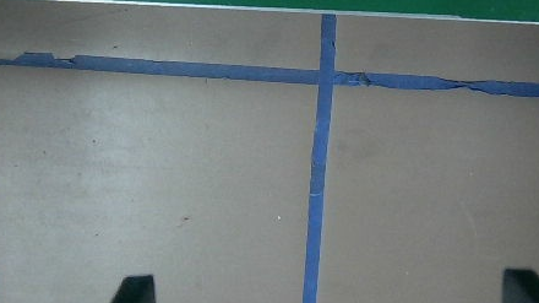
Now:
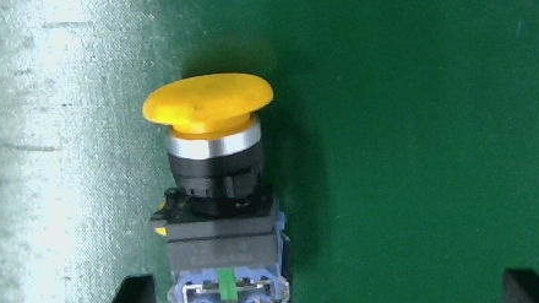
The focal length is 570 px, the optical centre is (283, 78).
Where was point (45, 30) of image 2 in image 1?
out of view
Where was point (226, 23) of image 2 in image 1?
out of view
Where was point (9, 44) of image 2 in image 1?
out of view
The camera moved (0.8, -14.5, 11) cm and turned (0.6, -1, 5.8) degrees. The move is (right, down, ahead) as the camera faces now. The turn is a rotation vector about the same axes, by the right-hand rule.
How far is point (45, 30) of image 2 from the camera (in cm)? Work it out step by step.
In image 1: out of view, so can't triangulate
Estimated depth: about 19.2 cm
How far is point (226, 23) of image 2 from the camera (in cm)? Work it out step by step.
In image 1: out of view, so can't triangulate
Estimated depth: about 18.9 cm
